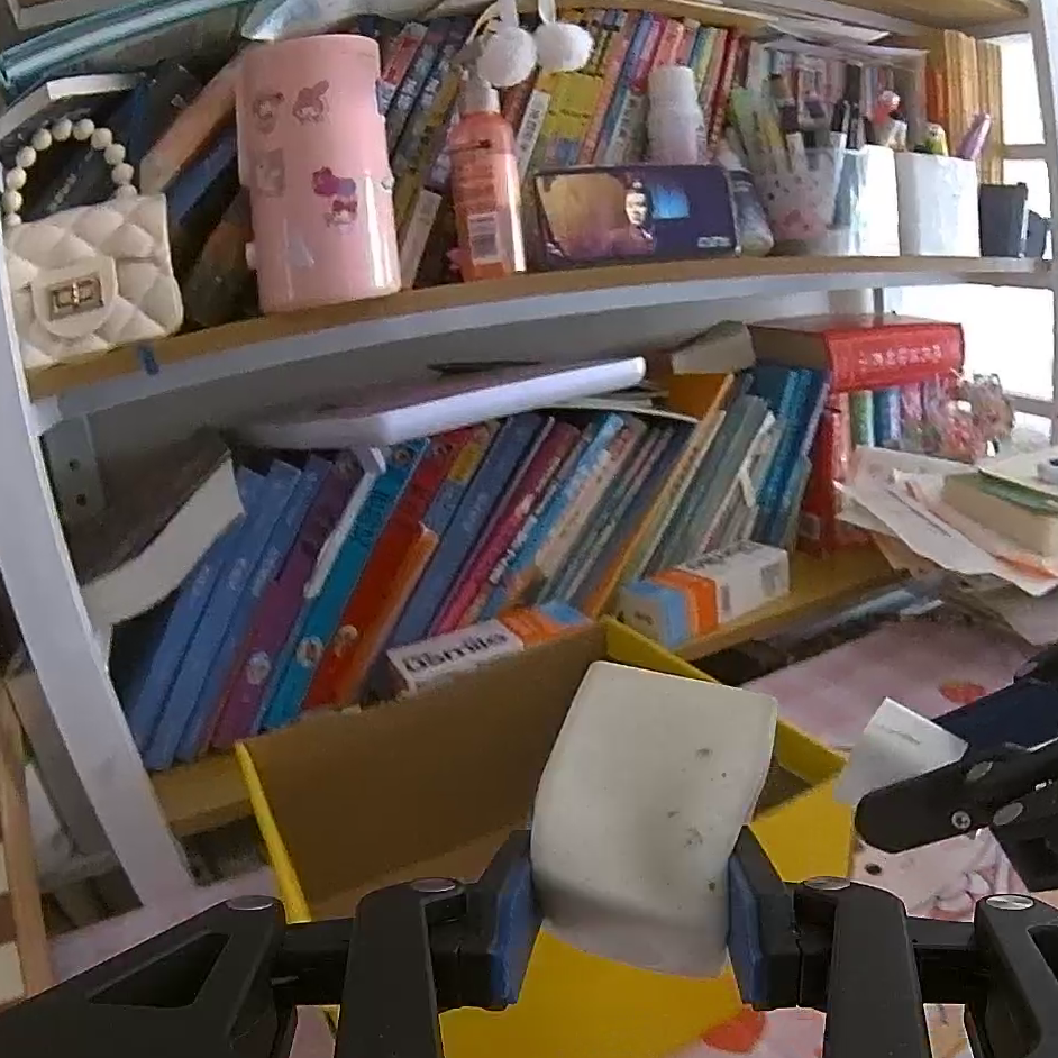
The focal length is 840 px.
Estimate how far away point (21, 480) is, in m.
0.353
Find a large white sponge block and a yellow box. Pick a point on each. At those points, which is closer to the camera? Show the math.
Large white sponge block: pixel (656, 769), depth ≈ 14.5 cm
Yellow box: pixel (419, 784), depth ≈ 47.9 cm
Comparison: 14.5 < 47.9
Closer to the camera: large white sponge block
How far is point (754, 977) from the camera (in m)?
0.097
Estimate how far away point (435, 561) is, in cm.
60.0
